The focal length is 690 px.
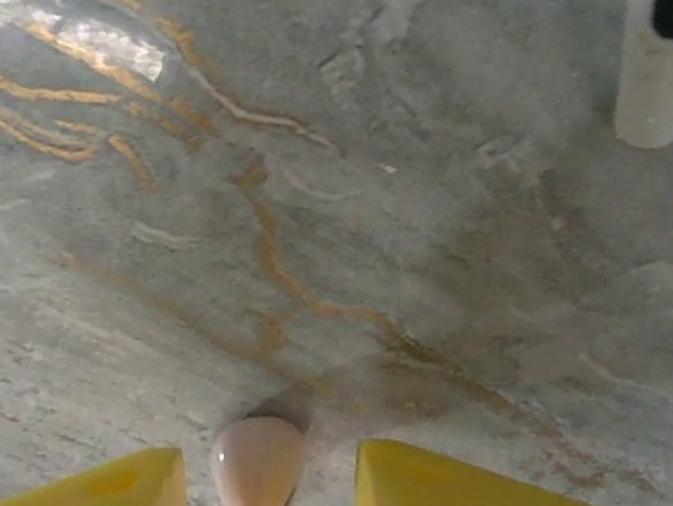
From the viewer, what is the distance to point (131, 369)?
4.04 inches

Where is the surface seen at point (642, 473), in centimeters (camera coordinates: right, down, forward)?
(4.3, 3.1, 10.4)

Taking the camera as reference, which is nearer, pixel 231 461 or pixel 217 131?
pixel 217 131

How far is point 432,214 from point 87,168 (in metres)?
0.041

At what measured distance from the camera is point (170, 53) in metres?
0.068

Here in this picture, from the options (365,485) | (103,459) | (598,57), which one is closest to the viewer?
(598,57)

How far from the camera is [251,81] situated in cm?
7.0

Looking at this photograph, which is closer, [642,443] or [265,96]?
[265,96]

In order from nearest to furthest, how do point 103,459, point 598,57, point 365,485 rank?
point 598,57 → point 365,485 → point 103,459

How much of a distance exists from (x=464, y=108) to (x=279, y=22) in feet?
0.066

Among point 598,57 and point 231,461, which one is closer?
point 598,57

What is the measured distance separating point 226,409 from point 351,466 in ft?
0.072

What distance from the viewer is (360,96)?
0.070 m

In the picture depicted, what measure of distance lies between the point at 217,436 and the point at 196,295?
31 mm

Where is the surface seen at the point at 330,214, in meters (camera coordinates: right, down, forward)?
(-0.001, -0.005, 0.080)

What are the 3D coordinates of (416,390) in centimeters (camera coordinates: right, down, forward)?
(1.1, 1.9, 9.8)

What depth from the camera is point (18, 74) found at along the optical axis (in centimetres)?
7.2

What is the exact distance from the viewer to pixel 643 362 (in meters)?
0.089

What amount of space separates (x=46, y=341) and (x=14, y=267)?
0.58 inches

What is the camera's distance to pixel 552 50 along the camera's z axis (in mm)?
65

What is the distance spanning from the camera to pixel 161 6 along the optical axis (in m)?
0.065

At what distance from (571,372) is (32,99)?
7.4 centimetres

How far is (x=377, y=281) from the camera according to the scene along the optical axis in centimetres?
8.5
